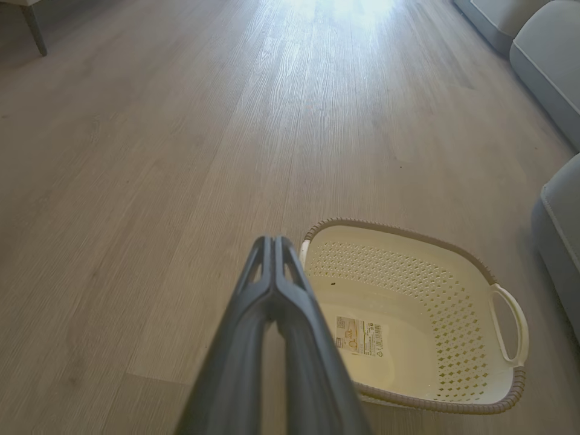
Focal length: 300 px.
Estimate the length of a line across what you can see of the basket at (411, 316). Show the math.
Real span ≈ 23.9 cm
Edges: (401, 406), (422, 235)
Span in pixels = √((422 − 401)² + (406 − 235)²) = 172 px
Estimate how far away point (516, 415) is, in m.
0.461
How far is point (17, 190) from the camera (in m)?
0.578
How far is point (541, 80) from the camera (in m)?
1.201
